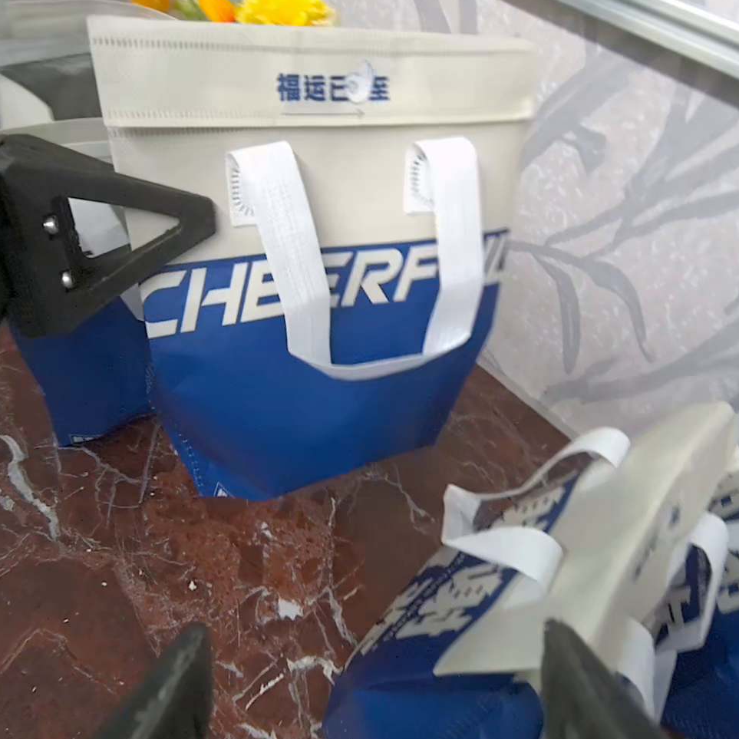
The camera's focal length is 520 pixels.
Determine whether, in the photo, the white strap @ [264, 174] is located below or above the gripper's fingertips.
Above.
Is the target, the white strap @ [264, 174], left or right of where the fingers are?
Left.
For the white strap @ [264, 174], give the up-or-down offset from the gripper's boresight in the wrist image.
Up 2.0 in.
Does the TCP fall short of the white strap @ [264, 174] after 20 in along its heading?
Nope.
